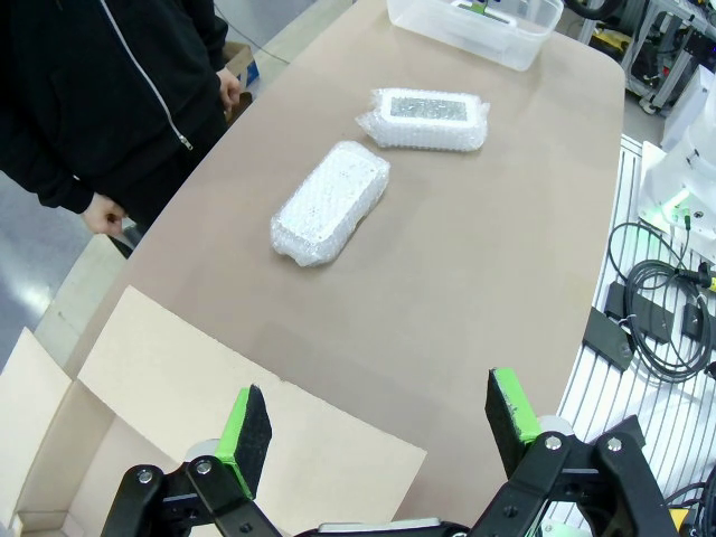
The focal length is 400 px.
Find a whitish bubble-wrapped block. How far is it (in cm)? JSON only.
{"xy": [311, 228], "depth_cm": 46.9}
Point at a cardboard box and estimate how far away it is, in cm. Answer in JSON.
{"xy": [154, 391], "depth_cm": 34.3}
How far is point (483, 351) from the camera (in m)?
0.453
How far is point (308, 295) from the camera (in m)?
0.491
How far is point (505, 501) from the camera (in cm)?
7.5
